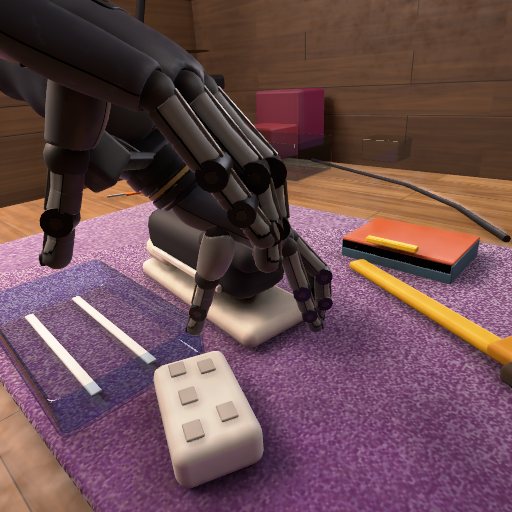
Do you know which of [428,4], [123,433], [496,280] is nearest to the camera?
[123,433]

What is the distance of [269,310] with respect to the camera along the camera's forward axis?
53.0 centimetres

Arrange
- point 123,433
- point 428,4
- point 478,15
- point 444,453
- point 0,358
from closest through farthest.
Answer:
point 444,453, point 123,433, point 0,358, point 478,15, point 428,4

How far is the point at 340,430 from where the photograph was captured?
0.38m

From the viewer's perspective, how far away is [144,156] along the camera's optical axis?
27.4cm

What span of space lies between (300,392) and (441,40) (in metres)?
1.69

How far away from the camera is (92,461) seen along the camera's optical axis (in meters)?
0.36

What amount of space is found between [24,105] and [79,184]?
209.0 centimetres

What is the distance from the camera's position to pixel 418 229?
75.1cm

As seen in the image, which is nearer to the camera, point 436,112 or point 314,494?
point 314,494

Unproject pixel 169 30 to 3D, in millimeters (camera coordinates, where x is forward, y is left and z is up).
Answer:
(2350, 520, 1354)

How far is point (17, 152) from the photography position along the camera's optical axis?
6.293 ft

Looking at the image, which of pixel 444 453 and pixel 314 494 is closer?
pixel 314 494

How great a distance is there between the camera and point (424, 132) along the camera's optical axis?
174.4cm

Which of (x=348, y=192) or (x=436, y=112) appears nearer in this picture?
(x=348, y=192)

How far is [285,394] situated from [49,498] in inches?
9.39

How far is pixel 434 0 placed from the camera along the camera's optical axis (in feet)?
5.09

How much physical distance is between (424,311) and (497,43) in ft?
4.71

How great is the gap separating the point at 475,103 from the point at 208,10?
64.54 inches

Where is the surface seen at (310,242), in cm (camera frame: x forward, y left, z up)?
(82.0, -11.4, 2.8)

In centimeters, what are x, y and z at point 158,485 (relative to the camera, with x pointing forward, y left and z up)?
(33.8, 8.4, -19.8)

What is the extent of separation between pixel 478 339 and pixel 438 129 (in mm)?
1488

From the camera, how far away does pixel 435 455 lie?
350 mm
